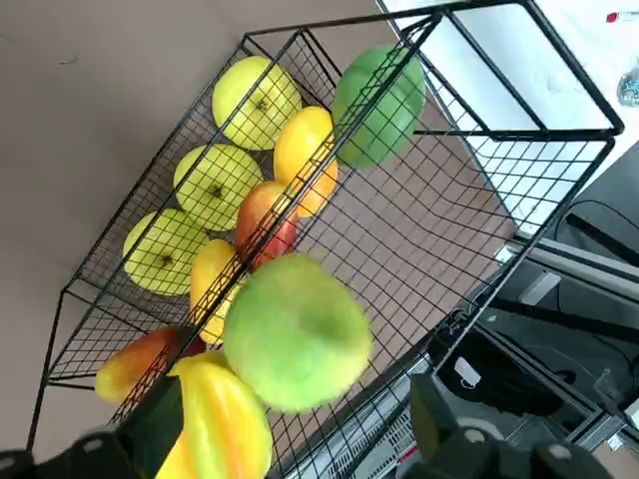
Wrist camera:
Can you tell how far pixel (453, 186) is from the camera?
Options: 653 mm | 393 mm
653 mm
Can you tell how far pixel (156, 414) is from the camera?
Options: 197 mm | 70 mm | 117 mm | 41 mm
117 mm
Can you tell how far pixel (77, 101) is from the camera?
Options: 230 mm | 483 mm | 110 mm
483 mm
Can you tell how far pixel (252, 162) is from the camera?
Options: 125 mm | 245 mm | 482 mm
482 mm
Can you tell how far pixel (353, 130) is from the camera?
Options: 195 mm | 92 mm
195 mm
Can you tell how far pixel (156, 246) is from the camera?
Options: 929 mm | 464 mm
464 mm
